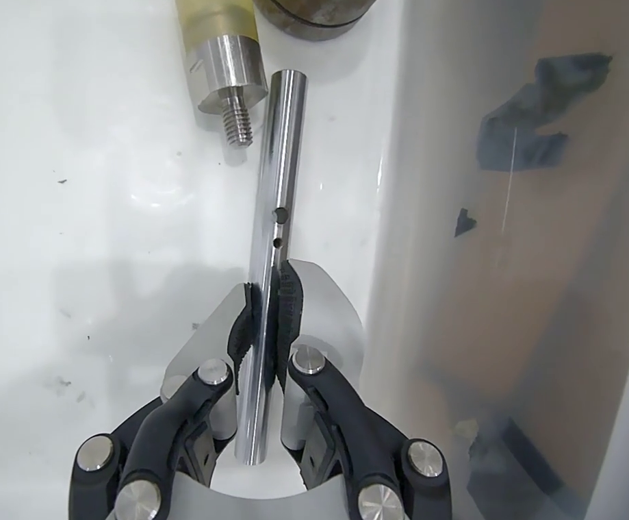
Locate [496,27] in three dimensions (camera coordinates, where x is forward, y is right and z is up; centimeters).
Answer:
(10.2, 5.3, 6.8)

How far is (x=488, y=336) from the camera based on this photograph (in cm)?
9.9

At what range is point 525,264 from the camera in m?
0.091

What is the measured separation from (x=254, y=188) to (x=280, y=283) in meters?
0.039

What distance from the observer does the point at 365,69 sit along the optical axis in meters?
0.138

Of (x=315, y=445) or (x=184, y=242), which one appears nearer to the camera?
(x=315, y=445)

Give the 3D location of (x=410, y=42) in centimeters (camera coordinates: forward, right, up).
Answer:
(13.7, 3.7, 8.6)

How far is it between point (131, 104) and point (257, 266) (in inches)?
2.84

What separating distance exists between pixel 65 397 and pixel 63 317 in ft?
0.101

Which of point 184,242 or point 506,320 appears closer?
point 506,320

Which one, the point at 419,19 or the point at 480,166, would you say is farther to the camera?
the point at 419,19

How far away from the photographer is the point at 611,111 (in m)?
0.073

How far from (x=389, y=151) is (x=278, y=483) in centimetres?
15.3

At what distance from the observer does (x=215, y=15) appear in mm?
101

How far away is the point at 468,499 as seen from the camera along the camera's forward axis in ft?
0.321

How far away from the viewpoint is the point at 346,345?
9.6cm

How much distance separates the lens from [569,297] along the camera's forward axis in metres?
0.079
